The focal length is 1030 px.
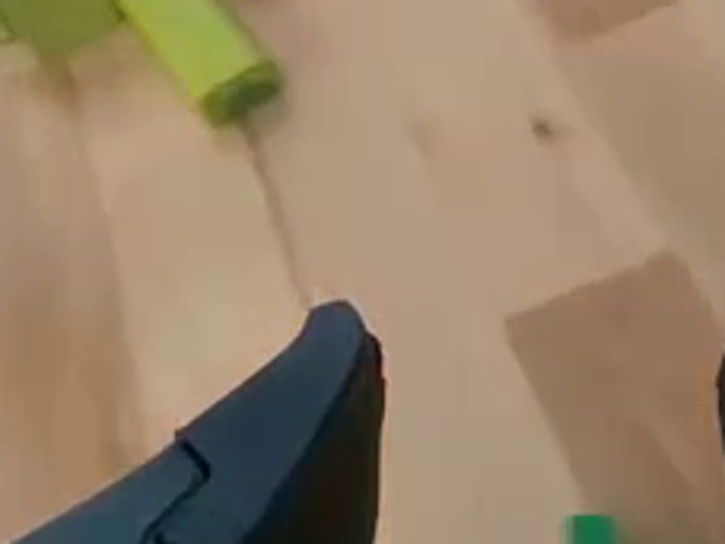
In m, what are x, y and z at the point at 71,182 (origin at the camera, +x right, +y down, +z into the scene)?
(-0.082, -0.026, 0.301)

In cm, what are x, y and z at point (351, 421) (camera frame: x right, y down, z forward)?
(-0.1, 1.2, 8.6)

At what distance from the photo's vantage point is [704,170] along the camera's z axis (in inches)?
10.23

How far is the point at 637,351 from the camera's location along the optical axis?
0.239 meters

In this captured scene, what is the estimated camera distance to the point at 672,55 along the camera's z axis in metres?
0.281

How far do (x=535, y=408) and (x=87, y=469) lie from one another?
0.350ft

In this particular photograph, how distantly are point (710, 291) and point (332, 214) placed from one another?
0.327 ft

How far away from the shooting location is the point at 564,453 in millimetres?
231

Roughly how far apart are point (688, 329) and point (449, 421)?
0.060 meters

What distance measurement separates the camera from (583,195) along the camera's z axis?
0.264 m

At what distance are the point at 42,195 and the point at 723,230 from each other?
188 millimetres

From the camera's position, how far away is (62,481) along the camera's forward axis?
0.254 meters

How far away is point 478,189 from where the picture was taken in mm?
271

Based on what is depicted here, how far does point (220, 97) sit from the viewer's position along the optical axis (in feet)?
0.963

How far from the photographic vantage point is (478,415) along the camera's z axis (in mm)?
240

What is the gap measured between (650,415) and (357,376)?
6.22 inches

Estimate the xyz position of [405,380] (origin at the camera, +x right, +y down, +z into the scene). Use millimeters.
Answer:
(11, 25, 248)
